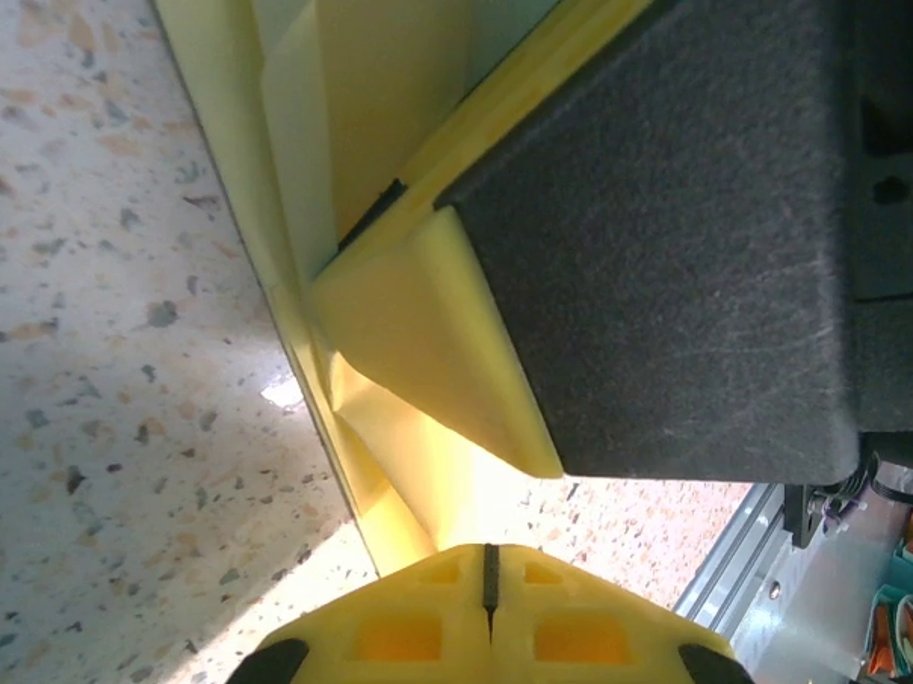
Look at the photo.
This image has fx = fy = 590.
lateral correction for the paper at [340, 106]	left
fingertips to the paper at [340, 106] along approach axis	1 in
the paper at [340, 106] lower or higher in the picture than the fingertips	higher
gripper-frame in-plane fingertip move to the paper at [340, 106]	1 in left; 3 in up
